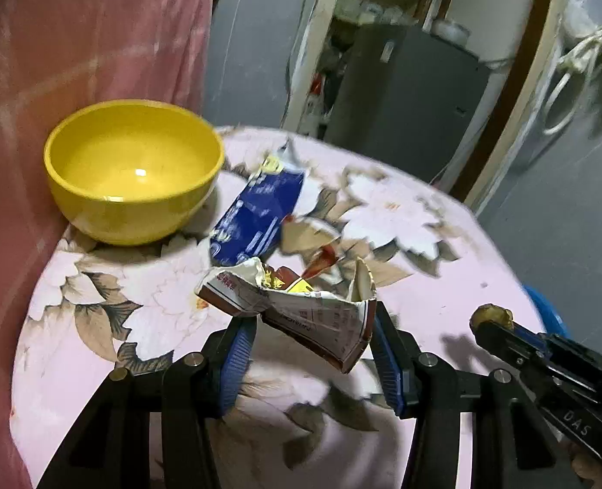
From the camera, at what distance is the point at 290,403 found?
0.381 ft

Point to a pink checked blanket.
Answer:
[69, 56]

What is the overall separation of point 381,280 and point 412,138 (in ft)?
3.408

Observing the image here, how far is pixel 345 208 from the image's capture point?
23.3 cm

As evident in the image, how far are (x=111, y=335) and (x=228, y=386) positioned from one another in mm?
87

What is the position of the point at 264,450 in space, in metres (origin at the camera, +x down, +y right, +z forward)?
(0.092, -0.017, 0.092)

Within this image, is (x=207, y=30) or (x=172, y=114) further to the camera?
(x=207, y=30)

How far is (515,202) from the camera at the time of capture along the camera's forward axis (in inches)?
29.15

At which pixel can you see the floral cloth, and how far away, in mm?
(415,225), 237 mm

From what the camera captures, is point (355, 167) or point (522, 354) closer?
point (522, 354)

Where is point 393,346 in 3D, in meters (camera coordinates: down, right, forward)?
(0.036, 0.032, 0.084)

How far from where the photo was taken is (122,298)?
13.2cm

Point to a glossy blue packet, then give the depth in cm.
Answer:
(259,216), 19.5 cm

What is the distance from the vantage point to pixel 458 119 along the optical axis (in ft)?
3.122

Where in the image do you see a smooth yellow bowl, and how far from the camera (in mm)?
[134, 170], 201 mm

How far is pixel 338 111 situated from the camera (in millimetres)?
1290

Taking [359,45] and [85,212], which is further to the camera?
[359,45]

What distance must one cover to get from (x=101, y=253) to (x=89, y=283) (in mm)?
27

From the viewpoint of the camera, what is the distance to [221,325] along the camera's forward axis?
0.478 ft

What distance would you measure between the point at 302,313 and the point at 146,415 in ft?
0.228

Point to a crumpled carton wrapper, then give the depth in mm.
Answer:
(295, 307), 94 mm

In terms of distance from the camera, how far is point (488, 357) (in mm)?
160
